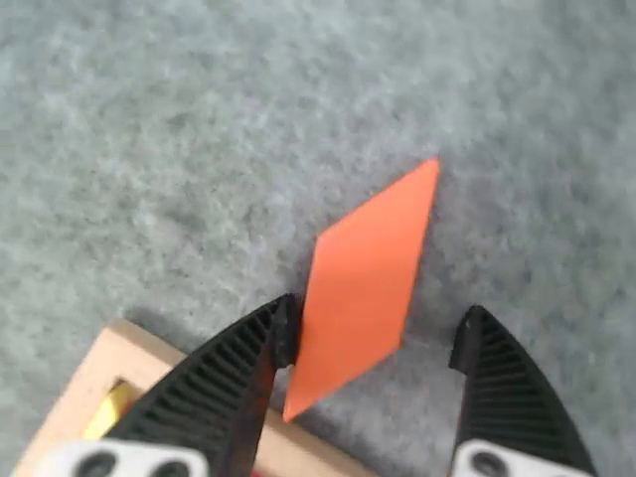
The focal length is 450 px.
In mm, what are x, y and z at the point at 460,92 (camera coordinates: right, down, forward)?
(33, -37, 113)

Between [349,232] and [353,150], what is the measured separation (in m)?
0.021

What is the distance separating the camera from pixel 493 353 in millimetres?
101

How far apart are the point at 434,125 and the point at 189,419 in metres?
0.087

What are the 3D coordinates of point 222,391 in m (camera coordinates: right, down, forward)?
(-0.021, 0.031, 0.090)

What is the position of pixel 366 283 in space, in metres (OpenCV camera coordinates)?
(0.009, 0.011, 0.108)

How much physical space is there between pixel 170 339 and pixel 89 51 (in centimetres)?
7.6

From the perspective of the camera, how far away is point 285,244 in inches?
4.67

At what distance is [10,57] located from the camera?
11.1 cm

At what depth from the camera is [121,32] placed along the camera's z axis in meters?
0.111

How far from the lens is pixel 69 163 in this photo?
0.115 m

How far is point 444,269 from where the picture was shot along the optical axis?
12.0cm

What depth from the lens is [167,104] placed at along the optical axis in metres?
0.113

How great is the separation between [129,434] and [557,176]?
0.113 meters

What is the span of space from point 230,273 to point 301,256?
0.020 meters

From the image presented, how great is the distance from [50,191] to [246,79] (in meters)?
0.059

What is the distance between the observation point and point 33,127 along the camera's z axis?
11.4cm

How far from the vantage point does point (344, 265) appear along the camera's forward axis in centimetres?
11.1
